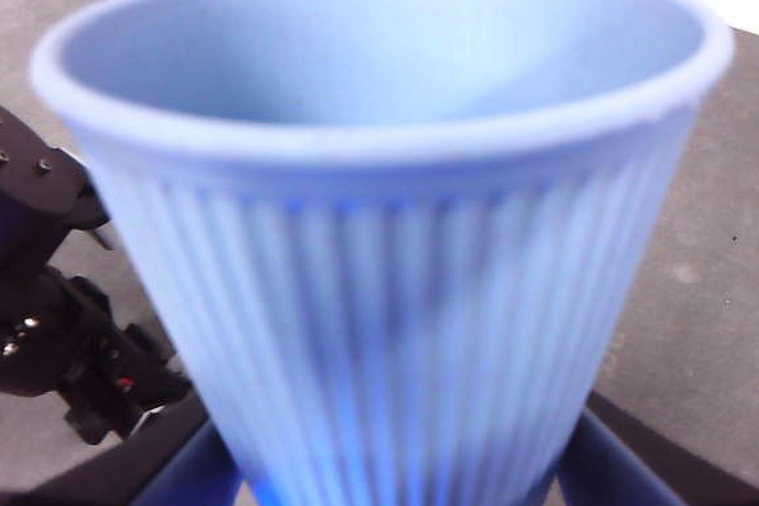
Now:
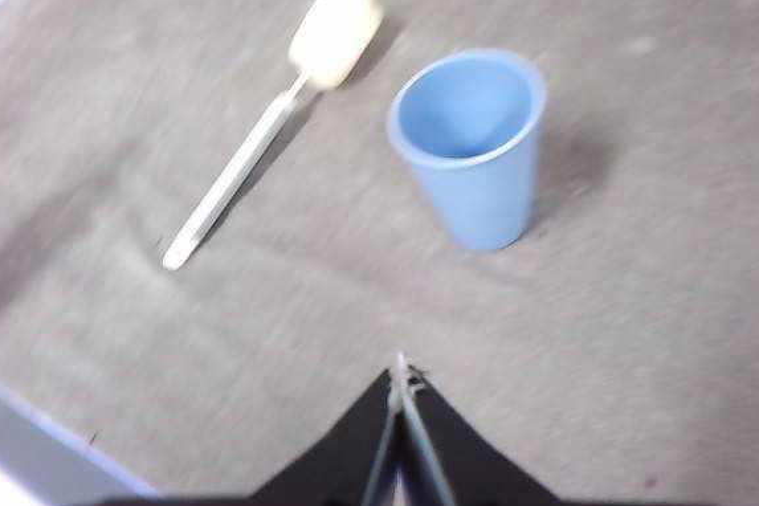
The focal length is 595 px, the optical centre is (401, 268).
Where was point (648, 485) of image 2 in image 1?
out of view
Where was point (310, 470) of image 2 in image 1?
on the gripper
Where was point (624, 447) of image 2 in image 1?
out of view
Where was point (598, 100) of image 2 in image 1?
[641, 327]
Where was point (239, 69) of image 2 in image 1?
hidden
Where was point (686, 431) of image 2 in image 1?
out of view
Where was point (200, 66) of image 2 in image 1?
hidden
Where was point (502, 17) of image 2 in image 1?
hidden
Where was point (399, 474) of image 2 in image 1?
on the gripper
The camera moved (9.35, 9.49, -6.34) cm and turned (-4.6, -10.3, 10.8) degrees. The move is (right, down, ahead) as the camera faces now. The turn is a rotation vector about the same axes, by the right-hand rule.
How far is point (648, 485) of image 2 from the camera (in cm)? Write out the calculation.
In image 1: out of view, so can't triangulate
Depth ≈ 30.9 cm
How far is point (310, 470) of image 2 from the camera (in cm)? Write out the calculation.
In image 1: it moves with the camera, so can't triangulate
Depth ≈ 8.6 cm
